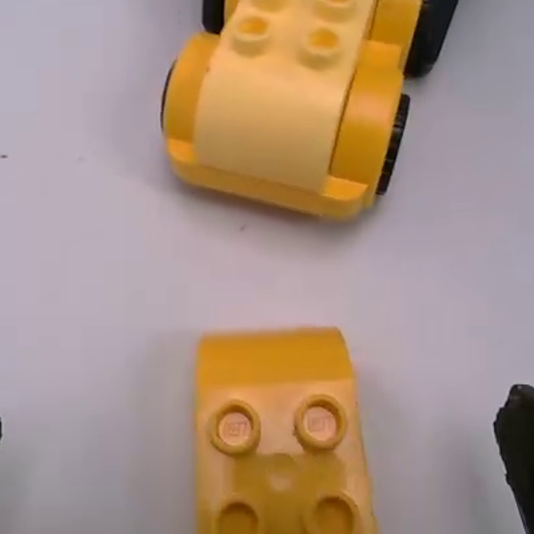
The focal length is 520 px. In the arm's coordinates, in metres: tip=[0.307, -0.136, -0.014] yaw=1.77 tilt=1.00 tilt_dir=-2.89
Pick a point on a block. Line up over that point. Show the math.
Block: at (278, 474)
Where the gripper would land: (246, 416)
Error right in the image: about 0.005 m
Error up in the image: about -0.009 m
Image right, in the arm's axes = (cos(yaw), sin(yaw)) = (cos(1.77), sin(1.77)) = (-0.198, 0.980)
Image up, in the arm's axes = (-sin(yaw), cos(yaw)) = (-0.980, -0.198)
Move = error right * image right + error up * image up = 0.005 * (-0.198, 0.980) + (-0.009) * (-0.980, -0.198) = (0.008, 0.007) m
New position = tip + move = (0.307, -0.136) + (0.008, 0.007) = (0.315, -0.129) m
Distance to move = sqrt(0.008^2 + 0.007^2) = 0.011 m
Lined up to begin with (within 0.02 m)? 0.011 < 0.02, so yes
